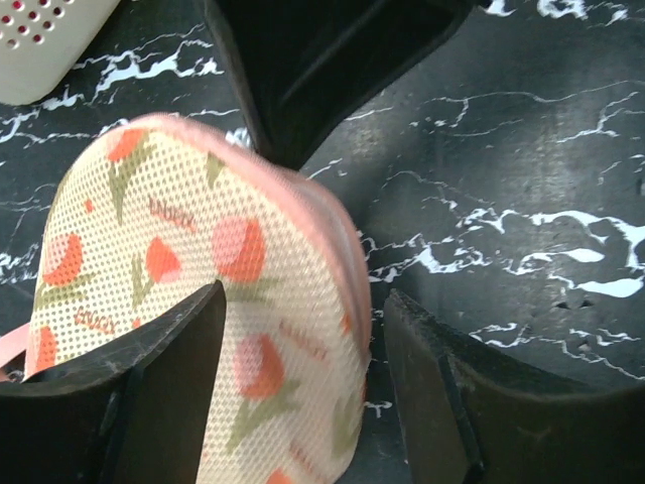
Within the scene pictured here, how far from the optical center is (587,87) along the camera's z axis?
0.217 m

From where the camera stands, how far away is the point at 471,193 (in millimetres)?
226

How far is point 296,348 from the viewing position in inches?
5.61

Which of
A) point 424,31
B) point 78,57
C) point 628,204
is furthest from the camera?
point 78,57

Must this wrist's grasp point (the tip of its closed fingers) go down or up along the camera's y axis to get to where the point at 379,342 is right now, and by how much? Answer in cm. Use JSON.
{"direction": "down", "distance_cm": 3.3}

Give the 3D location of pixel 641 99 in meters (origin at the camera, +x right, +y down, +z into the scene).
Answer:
(0.152, -0.068, 0.211)

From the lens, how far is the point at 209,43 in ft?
0.893

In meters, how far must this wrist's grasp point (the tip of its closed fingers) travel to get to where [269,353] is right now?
0.021

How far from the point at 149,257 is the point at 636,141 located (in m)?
0.227

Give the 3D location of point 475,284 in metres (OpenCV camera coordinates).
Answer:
(0.077, 0.022, 0.222)

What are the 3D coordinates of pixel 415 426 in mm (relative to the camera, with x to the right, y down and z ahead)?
(22, 44, 105)

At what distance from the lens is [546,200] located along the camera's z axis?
0.217 meters

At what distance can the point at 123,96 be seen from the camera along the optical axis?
285 mm

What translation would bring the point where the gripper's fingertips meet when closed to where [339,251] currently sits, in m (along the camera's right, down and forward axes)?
(0.012, -0.017, -0.016)

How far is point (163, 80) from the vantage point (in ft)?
0.912

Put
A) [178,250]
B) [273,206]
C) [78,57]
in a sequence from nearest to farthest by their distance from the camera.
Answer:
[273,206] < [178,250] < [78,57]

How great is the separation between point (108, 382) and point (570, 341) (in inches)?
8.21

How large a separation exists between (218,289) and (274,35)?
7.9cm

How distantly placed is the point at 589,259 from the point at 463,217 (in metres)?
0.061

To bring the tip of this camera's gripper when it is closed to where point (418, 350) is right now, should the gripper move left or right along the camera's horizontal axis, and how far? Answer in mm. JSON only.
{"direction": "right", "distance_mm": 30}

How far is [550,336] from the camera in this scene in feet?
0.693

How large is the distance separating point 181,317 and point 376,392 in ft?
0.480

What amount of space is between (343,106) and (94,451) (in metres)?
0.110

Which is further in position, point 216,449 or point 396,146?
point 396,146

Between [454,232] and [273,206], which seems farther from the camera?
[454,232]

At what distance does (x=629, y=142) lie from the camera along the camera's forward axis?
0.210 meters
